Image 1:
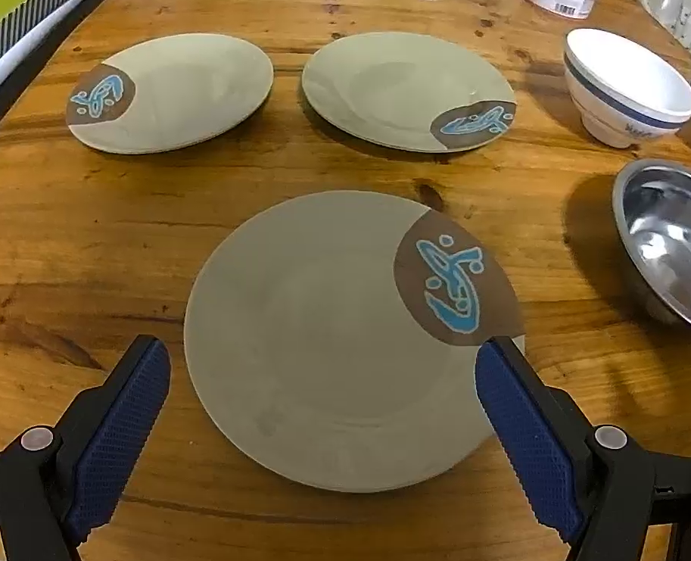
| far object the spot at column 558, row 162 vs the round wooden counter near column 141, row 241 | the spot at column 558, row 162 |
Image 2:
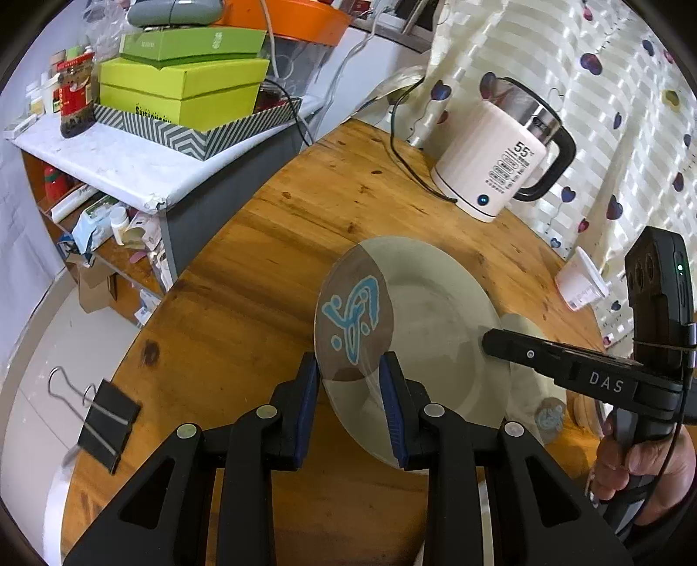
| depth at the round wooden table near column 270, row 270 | 19.5 cm |
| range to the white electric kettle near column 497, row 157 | 31.5 cm |
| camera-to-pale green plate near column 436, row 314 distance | 17.4 cm |
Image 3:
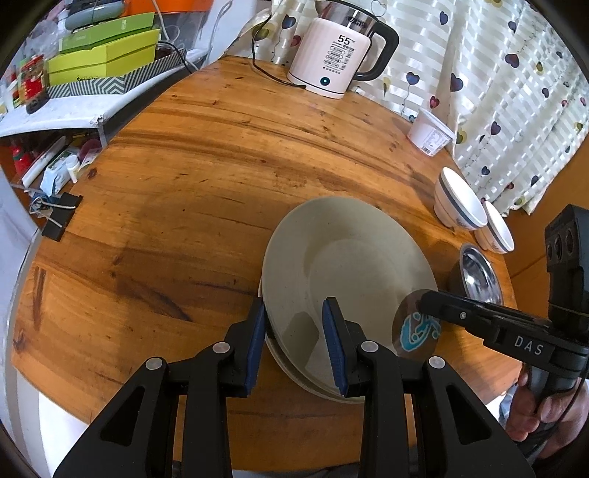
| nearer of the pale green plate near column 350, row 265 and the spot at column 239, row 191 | the pale green plate near column 350, row 265 |
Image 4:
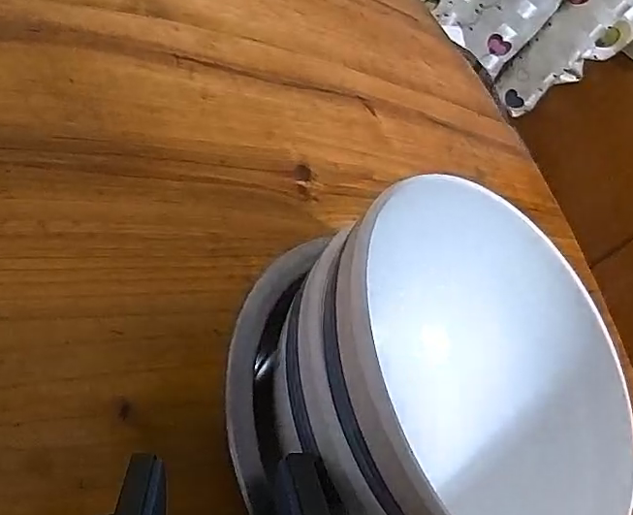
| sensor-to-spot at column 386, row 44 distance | 40.4 cm |
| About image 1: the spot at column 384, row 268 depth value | 22.8 cm |
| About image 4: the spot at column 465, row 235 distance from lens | 16.4 cm |
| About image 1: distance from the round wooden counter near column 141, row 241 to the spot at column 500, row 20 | 41.4 cm |
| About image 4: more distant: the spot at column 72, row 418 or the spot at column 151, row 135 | the spot at column 151, row 135 |
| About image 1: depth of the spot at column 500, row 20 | 41.4 cm |
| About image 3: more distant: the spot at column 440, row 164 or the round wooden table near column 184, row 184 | the spot at column 440, row 164 |
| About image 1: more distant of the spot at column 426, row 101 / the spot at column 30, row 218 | the spot at column 426, row 101 |
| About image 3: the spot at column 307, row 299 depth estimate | 13.6 cm |
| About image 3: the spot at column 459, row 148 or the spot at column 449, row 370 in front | the spot at column 449, row 370 |
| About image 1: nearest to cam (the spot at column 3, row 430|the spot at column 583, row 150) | the spot at column 3, row 430 |
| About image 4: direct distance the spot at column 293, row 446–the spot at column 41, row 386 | 7.2 cm |
